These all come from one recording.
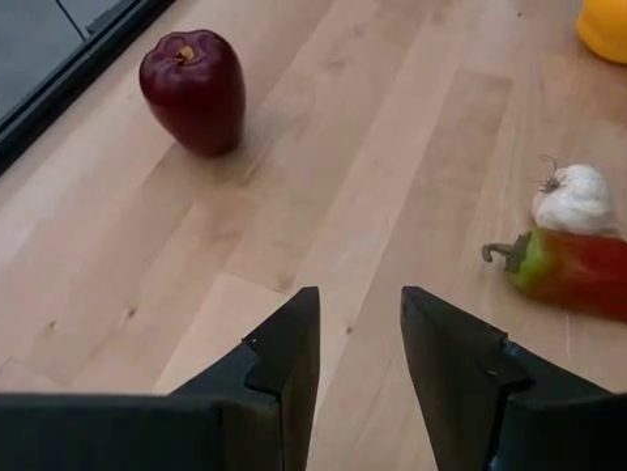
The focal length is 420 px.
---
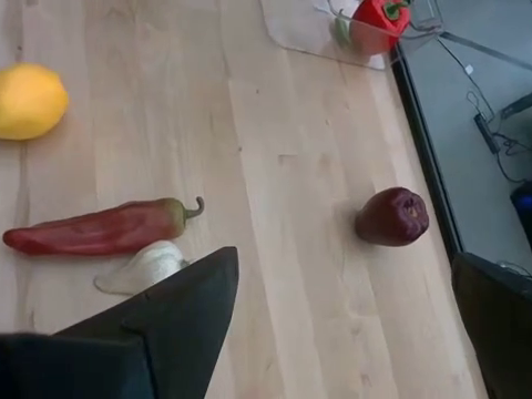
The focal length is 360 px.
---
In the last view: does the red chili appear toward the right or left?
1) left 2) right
1
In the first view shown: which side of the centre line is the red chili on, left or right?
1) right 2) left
1
